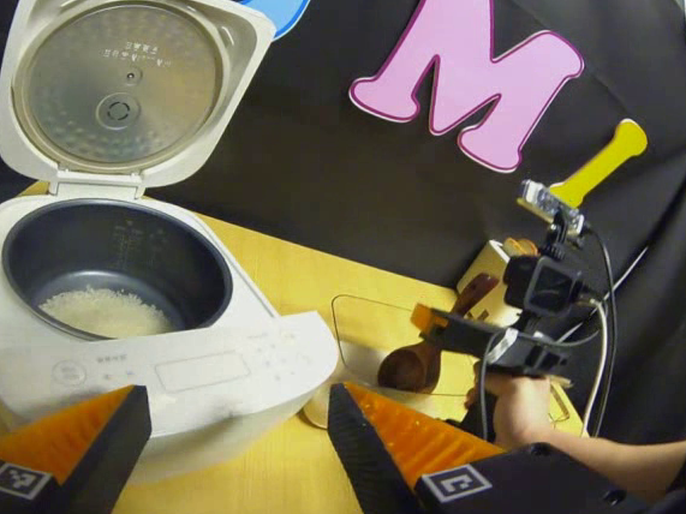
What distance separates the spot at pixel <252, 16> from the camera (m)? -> The camera is 0.28 meters from the spot at pixel <252, 16>.
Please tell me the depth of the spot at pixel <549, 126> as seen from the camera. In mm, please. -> The depth is 593 millimeters.
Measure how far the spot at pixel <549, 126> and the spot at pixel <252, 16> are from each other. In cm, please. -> It's about 56 centimeters.
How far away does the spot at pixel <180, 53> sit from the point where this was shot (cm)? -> Its depth is about 28 centimeters.
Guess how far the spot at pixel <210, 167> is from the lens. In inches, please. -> I'd say 23 inches.
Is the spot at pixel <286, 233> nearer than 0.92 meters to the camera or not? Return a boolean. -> True
